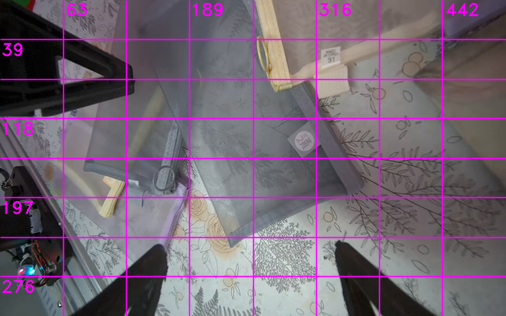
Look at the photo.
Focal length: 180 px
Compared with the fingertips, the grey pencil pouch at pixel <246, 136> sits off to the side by 0.5 centimeters left.
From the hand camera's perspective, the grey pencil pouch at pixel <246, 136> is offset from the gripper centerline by 2.6 centimeters up.
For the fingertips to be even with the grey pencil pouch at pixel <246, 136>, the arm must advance 9.8 centimeters.
